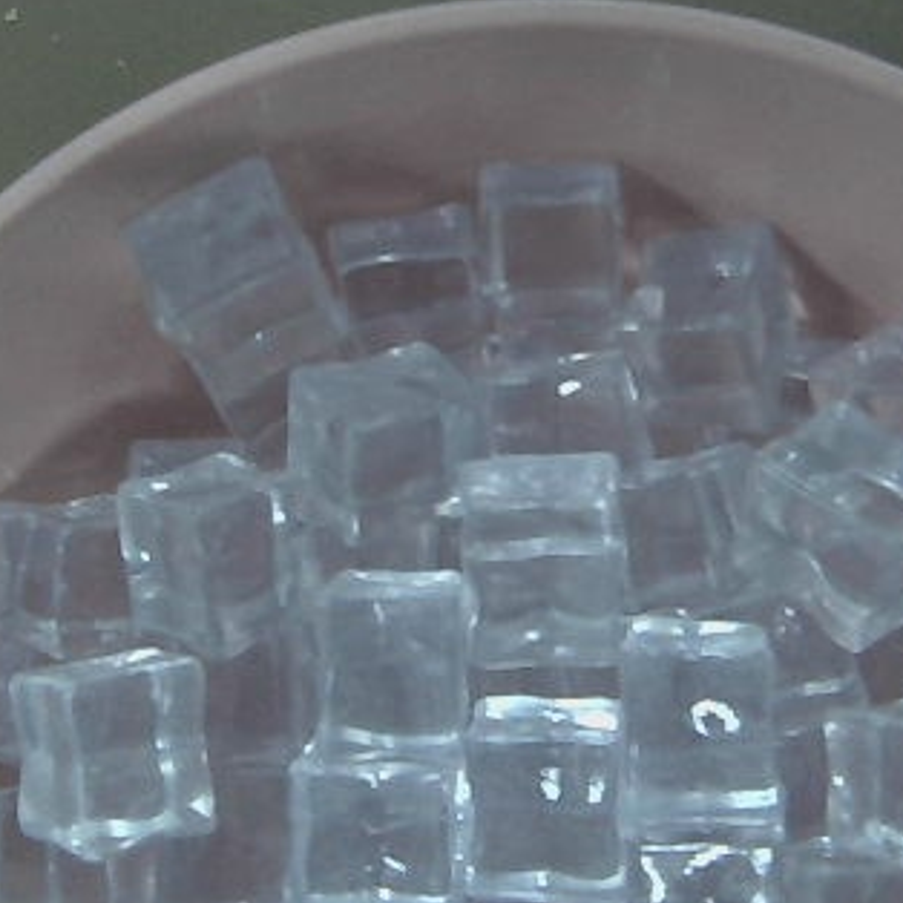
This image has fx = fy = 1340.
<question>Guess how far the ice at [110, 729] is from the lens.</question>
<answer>0.19 m from the camera.</answer>
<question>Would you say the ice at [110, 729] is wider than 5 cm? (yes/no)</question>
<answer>No</answer>
